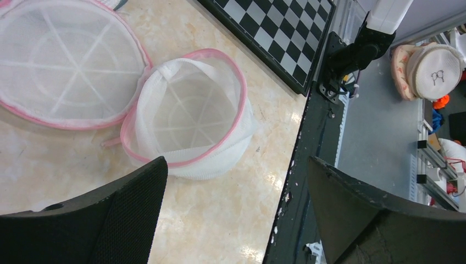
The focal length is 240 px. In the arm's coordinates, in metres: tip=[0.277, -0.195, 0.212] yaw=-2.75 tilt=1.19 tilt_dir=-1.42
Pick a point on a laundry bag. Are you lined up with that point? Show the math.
Laundry bag: at (189, 122)
Spot straight below the gripper: (178, 175)
Error right in the image ~ 0.037 m
Error up in the image ~ 0.084 m
Image right, in the arm's axes = (cos(yaw), sin(yaw)) = (cos(-2.75), sin(-2.75)) = (-0.924, -0.382)
Image up, in the arm's axes = (-sin(yaw), cos(yaw)) = (0.382, -0.924)
Move = error right * image right + error up * image up = 0.037 * (-0.924, -0.382) + 0.084 * (0.382, -0.924) = (-0.002, -0.092) m
Target = tip + move = (0.277, -0.195) + (-0.002, -0.092) = (0.275, -0.287) m
Length of the move = sqrt((-0.002)**2 + (-0.092)**2) = 0.092 m
Lined up (within 0.02 m)? 0.092 >= 0.02, so no
